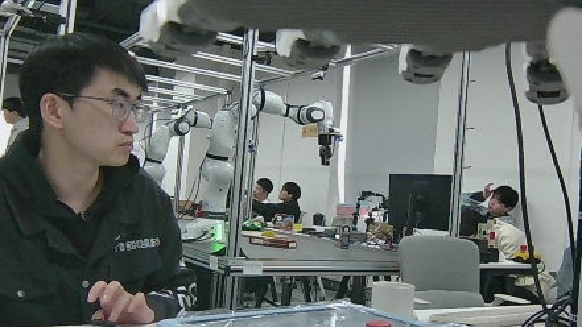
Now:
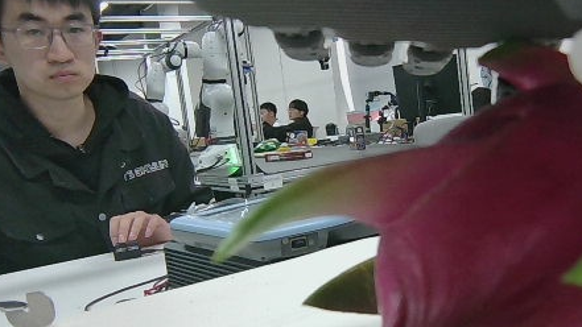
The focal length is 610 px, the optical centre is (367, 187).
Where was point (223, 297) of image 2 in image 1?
out of view
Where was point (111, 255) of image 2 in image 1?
out of view
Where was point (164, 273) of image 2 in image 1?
out of view
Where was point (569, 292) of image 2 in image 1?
out of view
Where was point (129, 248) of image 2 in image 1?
out of view
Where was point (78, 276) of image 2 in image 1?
out of view
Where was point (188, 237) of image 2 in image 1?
out of view
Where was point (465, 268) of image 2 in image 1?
out of view
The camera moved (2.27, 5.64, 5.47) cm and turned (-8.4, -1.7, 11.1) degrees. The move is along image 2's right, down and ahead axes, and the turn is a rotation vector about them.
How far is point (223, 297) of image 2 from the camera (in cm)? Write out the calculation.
Match in image 1: out of view, so can't triangulate
Estimated depth ≈ 39.1 cm
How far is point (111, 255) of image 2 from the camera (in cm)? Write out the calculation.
Match in image 1: out of view, so can't triangulate
Estimated depth ≈ 102.4 cm
